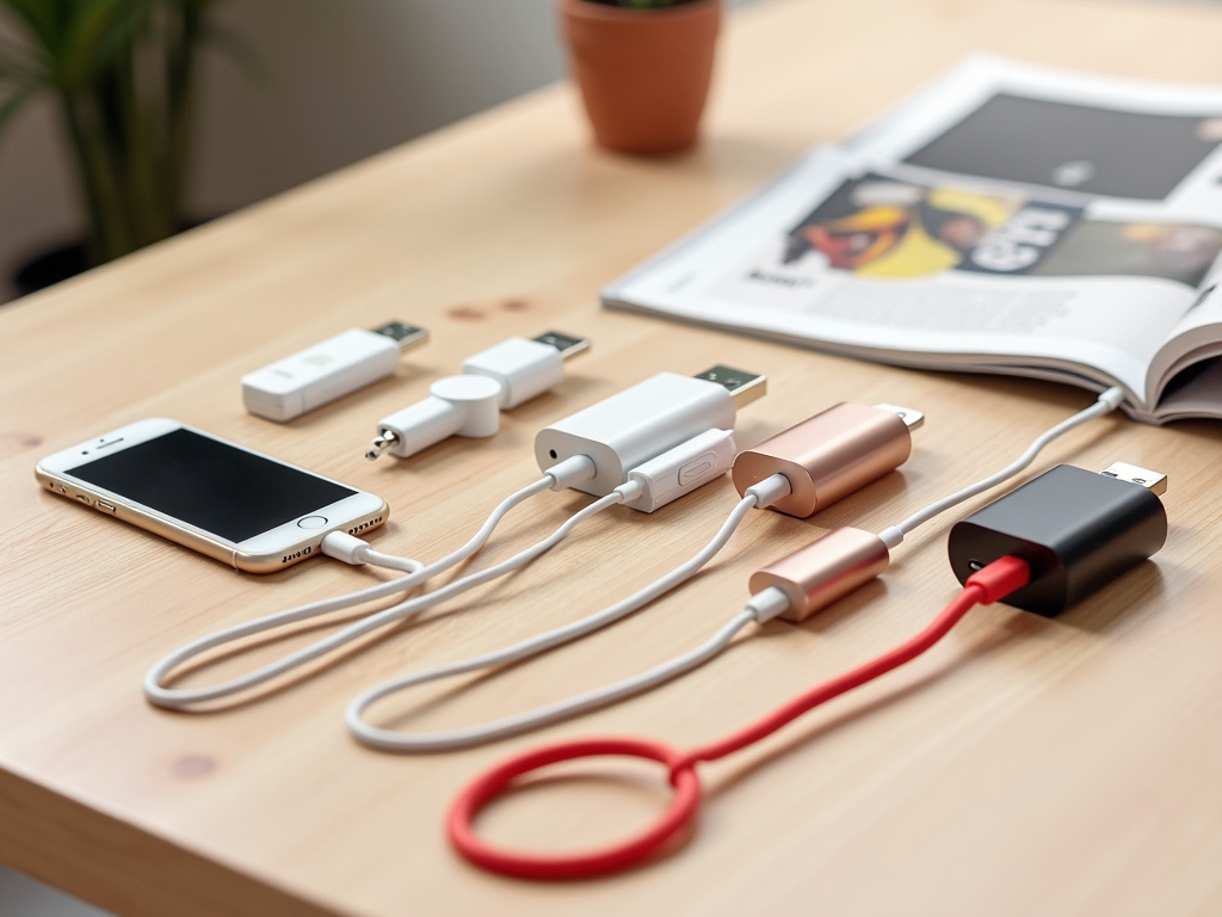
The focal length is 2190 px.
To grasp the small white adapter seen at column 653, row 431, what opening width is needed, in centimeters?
4.6
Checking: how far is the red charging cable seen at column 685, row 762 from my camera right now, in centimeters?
66.9
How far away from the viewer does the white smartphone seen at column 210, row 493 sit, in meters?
0.824
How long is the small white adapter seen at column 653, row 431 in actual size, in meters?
0.092
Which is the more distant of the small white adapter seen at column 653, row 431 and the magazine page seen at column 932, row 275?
magazine page
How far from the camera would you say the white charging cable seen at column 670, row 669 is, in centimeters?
72.0
